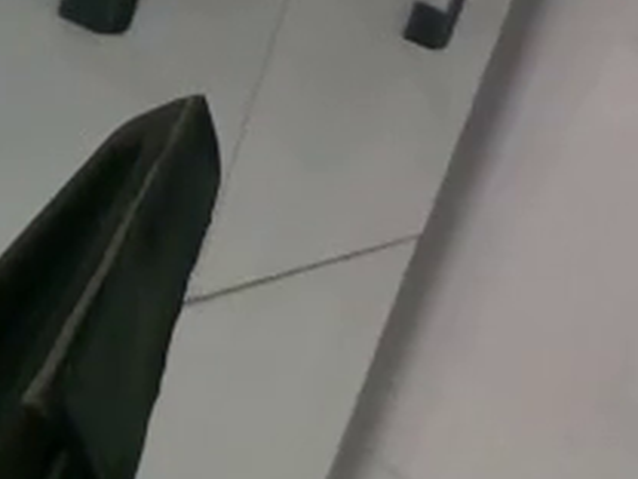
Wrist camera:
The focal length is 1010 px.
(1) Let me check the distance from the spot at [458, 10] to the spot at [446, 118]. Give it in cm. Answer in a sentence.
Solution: Taking depth into account, the spot at [458, 10] and the spot at [446, 118] are 7.0 cm apart.
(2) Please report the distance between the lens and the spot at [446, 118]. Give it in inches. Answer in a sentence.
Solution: In camera coordinates, the spot at [446, 118] has a depth of 21.7 in.
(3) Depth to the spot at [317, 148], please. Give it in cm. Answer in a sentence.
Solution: The estimated depth of the spot at [317, 148] from the camera is 46.7 cm.
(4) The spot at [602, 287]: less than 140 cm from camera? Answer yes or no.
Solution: Yes
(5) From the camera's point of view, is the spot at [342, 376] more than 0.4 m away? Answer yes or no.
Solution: Yes
